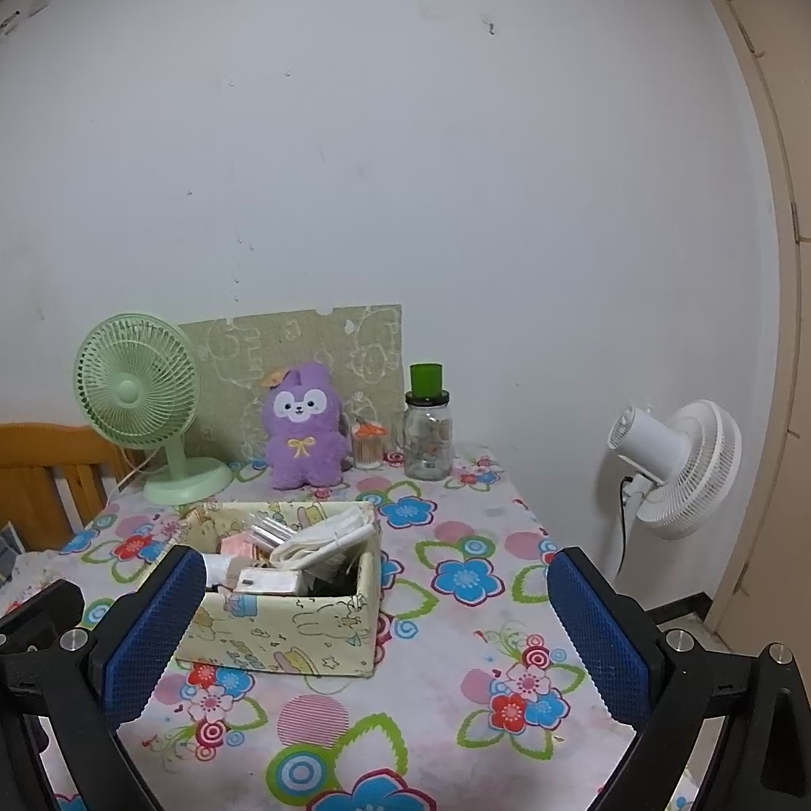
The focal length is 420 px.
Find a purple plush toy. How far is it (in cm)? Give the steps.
Position in the image: (301, 411)
Edge pixels: (266, 429), (339, 423)
Size in pixels = √((339 - 266)² + (429 - 423)²) = 73 px
Actual size ≈ 12.6 cm
Distance = focal length · actual size / size in pixels = 420 · 12.6 / 73 = 72.5 cm
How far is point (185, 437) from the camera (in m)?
0.801
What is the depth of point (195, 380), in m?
0.580
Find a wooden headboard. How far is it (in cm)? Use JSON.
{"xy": [30, 454], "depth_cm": 76.0}
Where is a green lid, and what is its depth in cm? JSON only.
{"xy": [426, 378], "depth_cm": 64.5}
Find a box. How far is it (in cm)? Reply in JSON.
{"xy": [256, 632], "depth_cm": 29.6}
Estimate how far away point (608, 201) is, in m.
0.667
